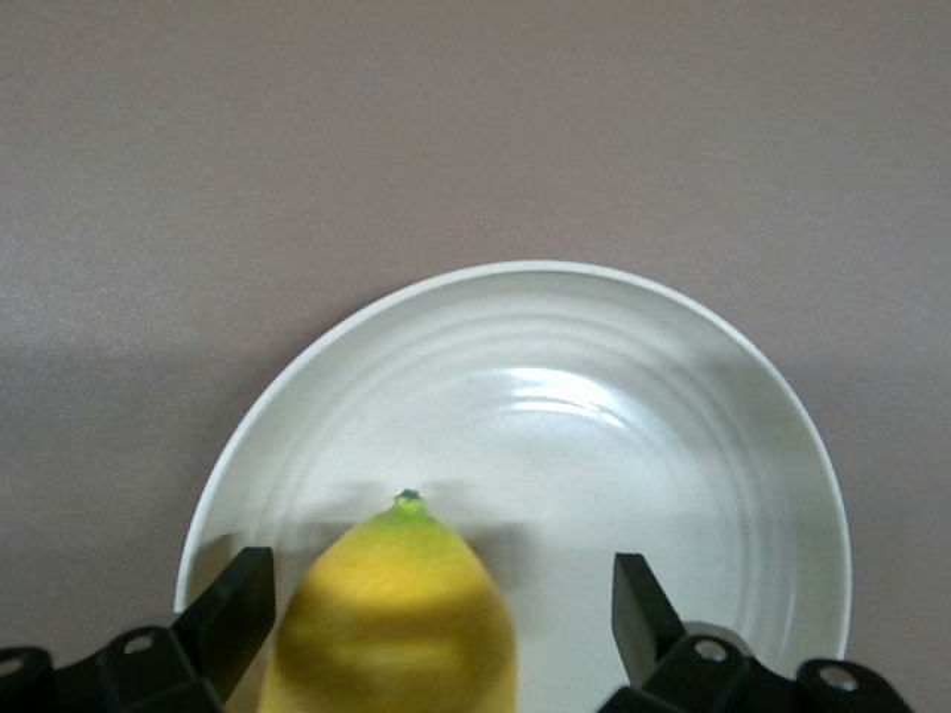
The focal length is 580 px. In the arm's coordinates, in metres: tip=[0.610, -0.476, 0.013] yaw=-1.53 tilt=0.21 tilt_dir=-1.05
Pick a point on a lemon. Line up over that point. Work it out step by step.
Lemon: at (397, 618)
Where the gripper would land: (444, 580)
Offset right in the image ≈ -0.015 m
Offset up in the image ≈ 0.006 m (measured parallel to the ground, though from here the point appears below the landing spot)
Image right, in the arm's axes = (cos(yaw), sin(yaw)) = (cos(-1.53), sin(-1.53)) = (0.041, -0.999)
Image up, in the arm's axes = (-sin(yaw), cos(yaw)) = (0.999, 0.041)
Move = offset right × image right + offset up × image up = -0.015 × (0.041, -0.999) + 0.006 × (0.999, 0.041) = (0.005, 0.015) m
Goal = tip + move = (0.610, -0.476) + (0.005, 0.015) = (0.615, -0.461) m
Length of the move = √(0.005² + 0.015²) = 0.016 m
Lined up already (within 0.02 m)? 0.016 < 0.02, so yes
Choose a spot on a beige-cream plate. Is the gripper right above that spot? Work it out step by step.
Beige-cream plate: at (669, 446)
Where the gripper would land: (444, 580)
Offset right in the image ≈ 0.072 m
Offset up in the image ≈ 0.035 m
Image right, in the arm's axes = (cos(yaw), sin(yaw)) = (cos(-1.53), sin(-1.53)) = (0.041, -0.999)
Image up, in the arm's axes = (-sin(yaw), cos(yaw)) = (0.999, 0.041)
Move = offset right × image right + offset up × image up = 0.072 × (0.041, -0.999) + 0.035 × (0.999, 0.041) = (0.038, -0.070) m
Goal = tip + move = (0.610, -0.476) + (0.038, -0.070) = (0.648, -0.546) m
Length of the move = √(0.038² + (-0.070)²) = 0.080 m
Lined up (within 0.02 m)? 0.080 ≥ 0.02, so no
